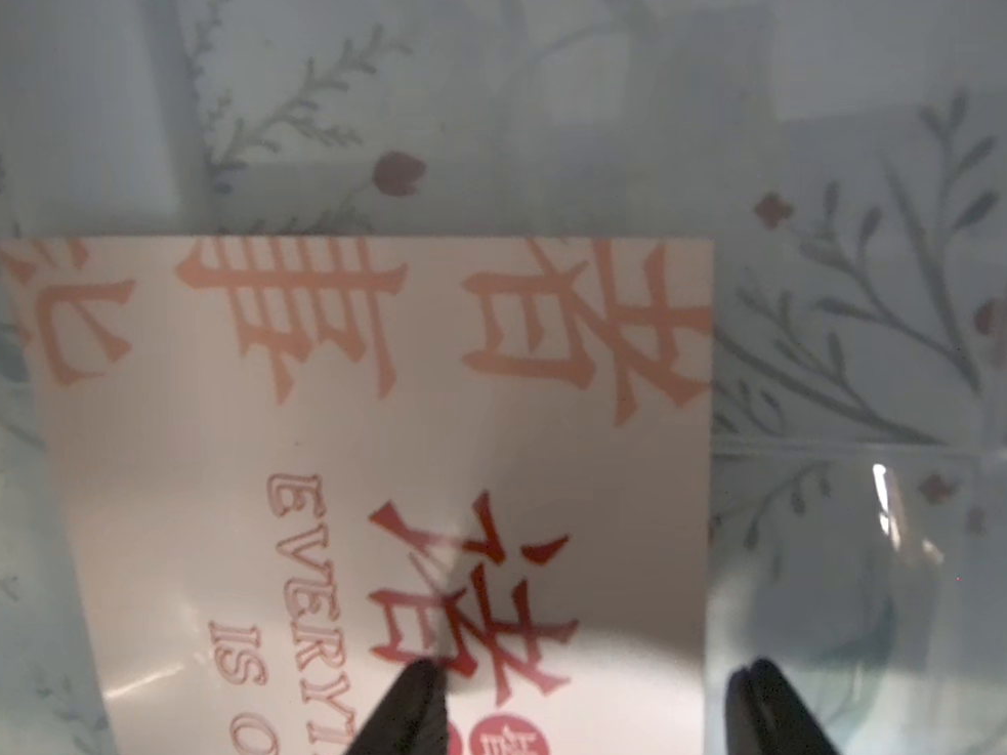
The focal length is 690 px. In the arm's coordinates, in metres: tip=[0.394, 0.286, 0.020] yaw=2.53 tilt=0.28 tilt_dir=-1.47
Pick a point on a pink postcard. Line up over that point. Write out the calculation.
Pink postcard: pixel (376, 439)
Where the gripper would land: (605, 676)
Error right in the picture ≈ -0.032 m
Error up in the picture ≈ 0.032 m
Picture right, in the arm's axes = (cos(yaw), sin(yaw)) = (cos(2.53), sin(2.53)) = (-0.819, 0.574)
Picture up, in the arm's axes = (-sin(yaw), cos(yaw)) = (-0.574, -0.819)
Move = error right · picture right + error up · picture up = -0.032 · (-0.819, 0.574) + 0.032 · (-0.574, -0.819) = (0.008, -0.045) m
Target = tip + move = (0.394, 0.286) + (0.008, -0.045) = (0.402, 0.241) m
Distance to move = √(0.008² + (-0.045)²) = 0.046 m
Lined up before moving (within 0.02 m)? 0.046 ≥ 0.02, so no
